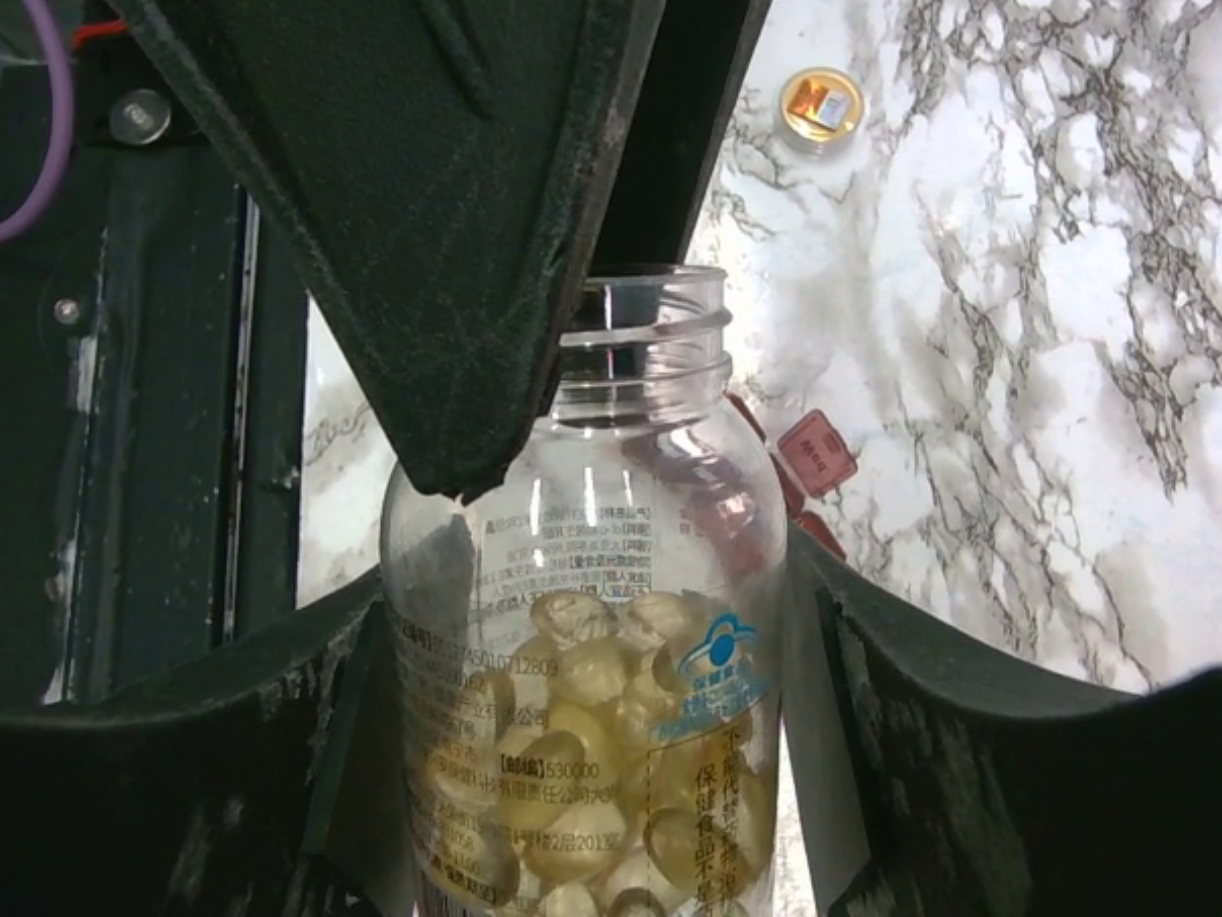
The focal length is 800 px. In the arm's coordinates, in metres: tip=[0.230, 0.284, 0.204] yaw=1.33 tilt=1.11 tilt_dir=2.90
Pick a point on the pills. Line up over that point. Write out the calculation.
Pills: at (583, 758)
Where the gripper would land: (614, 540)
Error right in the image ~ -0.001 m
Error up in the image ~ -0.031 m
Image right, in the arm's axes = (cos(yaw), sin(yaw)) = (cos(1.33), sin(1.33)) = (0.238, 0.971)
Image up, in the arm's axes = (-sin(yaw), cos(yaw)) = (-0.971, 0.238)
Move = error right * image right + error up * image up = -0.001 * (0.238, 0.971) + (-0.031) * (-0.971, 0.238) = (0.030, -0.008) m
New position = tip + move = (0.230, 0.284) + (0.030, -0.008) = (0.260, 0.276) m
Distance to move = sqrt(0.030**2 + (-0.008)**2) = 0.031 m
Lined up already (within 0.02 m)? 0.031 >= 0.02, so no
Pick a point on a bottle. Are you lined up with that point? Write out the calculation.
Bottle: at (583, 616)
Where the gripper would land: (614, 540)
Error right in the image ~ -0.001 m
Error up in the image ~ -0.015 m
Image right, in the arm's axes = (cos(yaw), sin(yaw)) = (cos(1.33), sin(1.33)) = (0.238, 0.971)
Image up, in the arm's axes = (-sin(yaw), cos(yaw)) = (-0.971, 0.238)
Move = error right * image right + error up * image up = -0.001 * (0.238, 0.971) + (-0.015) * (-0.971, 0.238) = (0.014, -0.005) m
New position = tip + move = (0.230, 0.284) + (0.014, -0.005) = (0.244, 0.279) m
Distance to move = sqrt(0.014**2 + (-0.005)**2) = 0.015 m
Lined up (within 0.02 m)? 0.015 < 0.02, so yes
